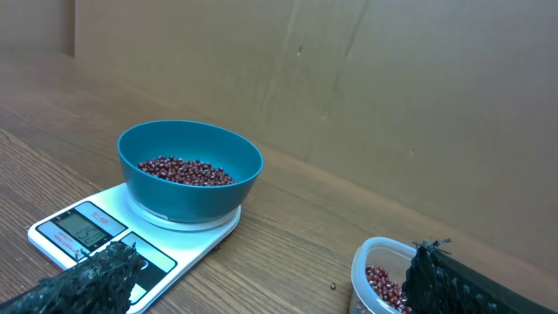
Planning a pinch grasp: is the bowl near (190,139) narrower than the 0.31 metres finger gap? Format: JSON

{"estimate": true}

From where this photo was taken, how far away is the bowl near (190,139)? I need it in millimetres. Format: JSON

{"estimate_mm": 412}

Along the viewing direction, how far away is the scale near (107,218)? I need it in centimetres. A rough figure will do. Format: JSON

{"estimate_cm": 31}

